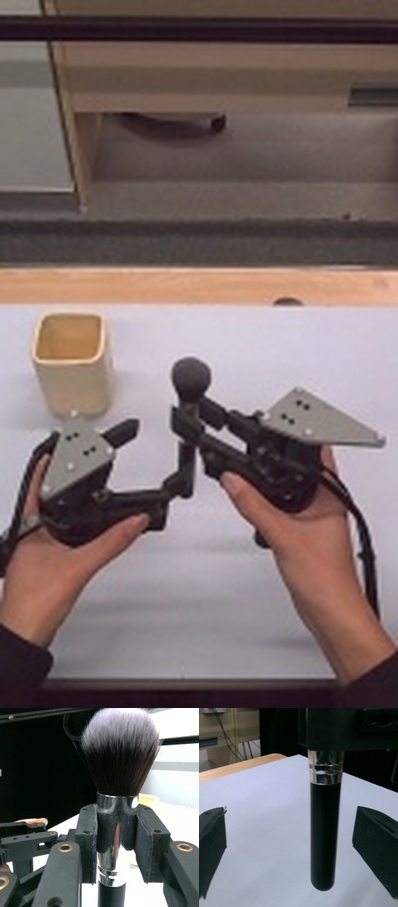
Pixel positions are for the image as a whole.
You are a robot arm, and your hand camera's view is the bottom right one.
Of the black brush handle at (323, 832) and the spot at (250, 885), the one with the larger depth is the spot at (250, 885).
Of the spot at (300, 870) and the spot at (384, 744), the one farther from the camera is the spot at (300, 870).
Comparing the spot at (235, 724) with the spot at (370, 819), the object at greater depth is the spot at (235, 724).
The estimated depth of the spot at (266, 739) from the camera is 1.46 metres.
